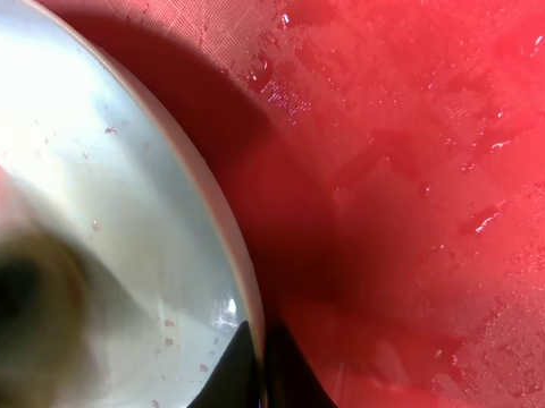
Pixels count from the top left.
| the spot at (270, 59) distance from viewpoint (millimetres) | 78 |
| the spot at (184, 84) distance from viewpoint (millimetres) | 88 |
| the spot at (328, 201) distance from viewpoint (millimetres) | 81 |
| the spot at (493, 241) distance from viewpoint (millimetres) | 71 |
